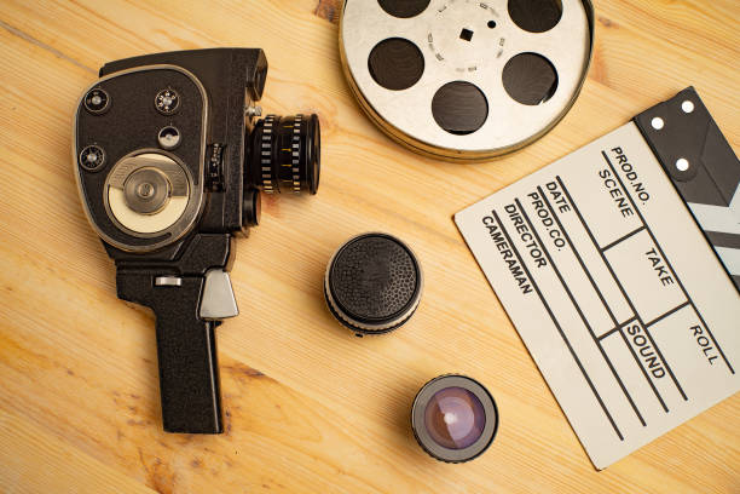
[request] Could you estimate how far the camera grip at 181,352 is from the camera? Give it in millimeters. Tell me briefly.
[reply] Its depth is about 403mm.
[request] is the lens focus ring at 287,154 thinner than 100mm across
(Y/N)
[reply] Y
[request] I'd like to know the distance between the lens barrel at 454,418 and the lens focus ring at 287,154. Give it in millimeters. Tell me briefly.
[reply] That's roughly 188mm.
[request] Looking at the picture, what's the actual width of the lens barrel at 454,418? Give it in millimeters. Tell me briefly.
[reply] The lens barrel at 454,418: about 52mm.
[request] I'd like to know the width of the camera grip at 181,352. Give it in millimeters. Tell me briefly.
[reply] The camera grip at 181,352: about 35mm.
